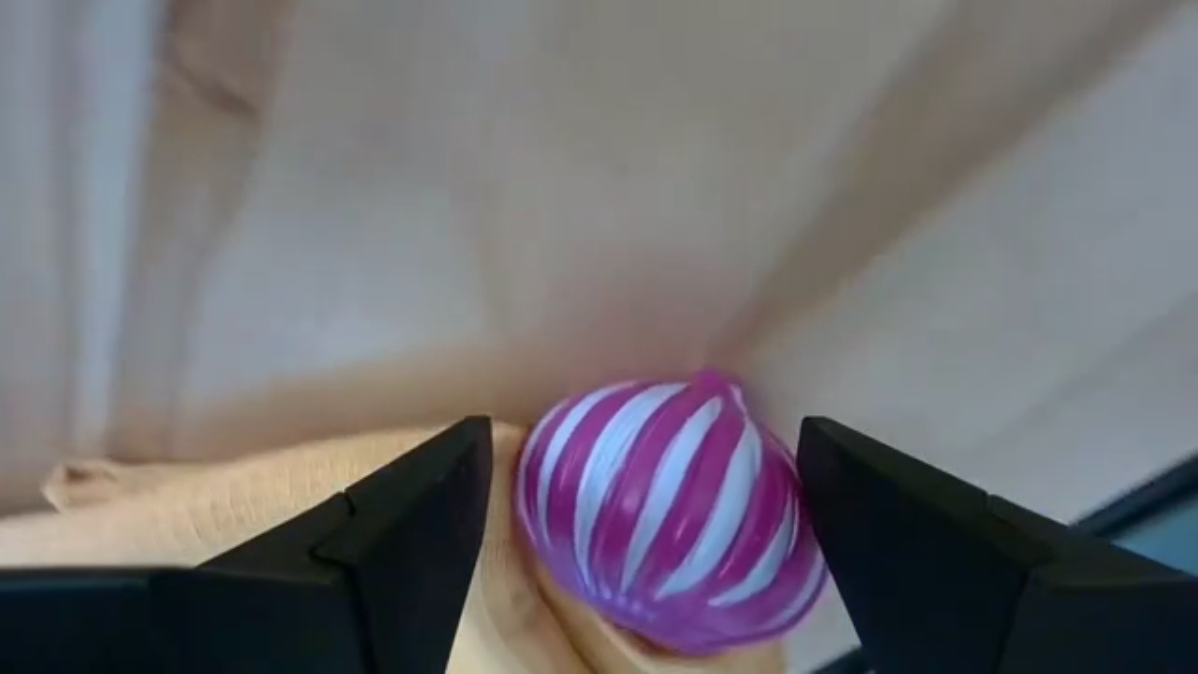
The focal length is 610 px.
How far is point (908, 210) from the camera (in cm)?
10.9
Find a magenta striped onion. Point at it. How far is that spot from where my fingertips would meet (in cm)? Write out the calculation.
Where the fingertips would meet: pixel (659, 450), depth ≈ 11.0 cm
Magenta striped onion: pixel (663, 517), depth ≈ 10.0 cm
Forward = object depth - fingertip depth = 10.0 - 11.0 = -1.0 cm
Right of the fingertips ≈ 0.0 cm
Down from the fingertips ≈ 1.0 cm
Distance = √(forward² + right² + down²) = √((-1.0)² + 0.0² + 1.0²) = 1.4 cm
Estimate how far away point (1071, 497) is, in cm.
17.1
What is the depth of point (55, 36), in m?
0.08
